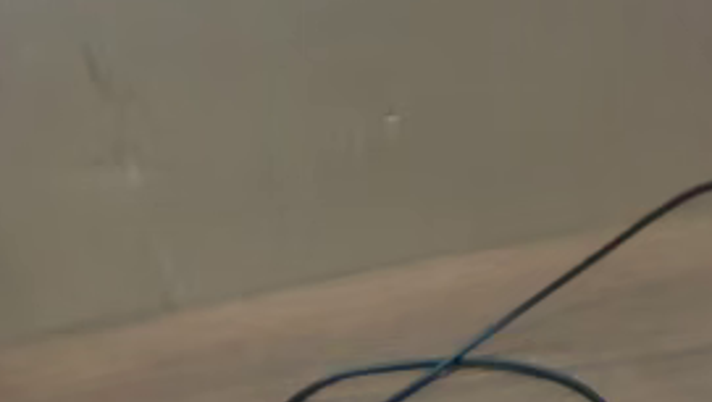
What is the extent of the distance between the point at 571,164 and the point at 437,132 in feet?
0.332

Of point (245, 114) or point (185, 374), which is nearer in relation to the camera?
point (185, 374)

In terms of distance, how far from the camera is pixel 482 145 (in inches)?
24.77

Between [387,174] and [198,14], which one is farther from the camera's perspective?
[387,174]

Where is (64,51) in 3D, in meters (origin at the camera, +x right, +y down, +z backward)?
(-0.203, -0.103, -0.598)

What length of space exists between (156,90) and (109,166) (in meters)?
0.069

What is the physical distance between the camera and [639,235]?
621 mm

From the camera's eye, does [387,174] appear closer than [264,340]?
No

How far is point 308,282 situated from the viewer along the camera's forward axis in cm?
66.4

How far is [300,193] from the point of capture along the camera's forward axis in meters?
0.639

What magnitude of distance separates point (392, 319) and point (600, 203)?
0.184m

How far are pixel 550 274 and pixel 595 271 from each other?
0.030 meters

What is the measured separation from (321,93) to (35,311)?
11.46 inches

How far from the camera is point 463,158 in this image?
63.2 cm

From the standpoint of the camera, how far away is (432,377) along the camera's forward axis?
511mm

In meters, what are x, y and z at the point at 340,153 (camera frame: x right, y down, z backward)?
(-0.012, -0.033, -0.629)

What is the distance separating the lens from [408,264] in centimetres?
65.7

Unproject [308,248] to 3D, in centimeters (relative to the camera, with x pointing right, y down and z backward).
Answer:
(-3.7, 3.7, -65.4)

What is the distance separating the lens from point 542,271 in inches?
23.73

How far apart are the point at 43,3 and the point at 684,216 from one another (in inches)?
18.74

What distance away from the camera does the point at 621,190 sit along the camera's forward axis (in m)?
0.642
